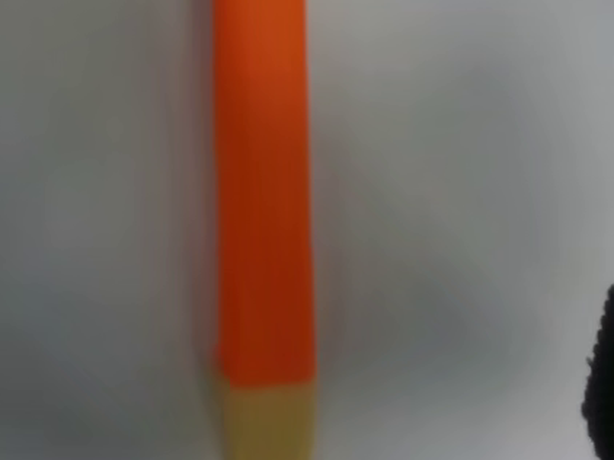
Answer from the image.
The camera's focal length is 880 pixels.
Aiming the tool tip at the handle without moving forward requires 0 cm to the right and 2 cm up.
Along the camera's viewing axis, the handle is 13 cm out.
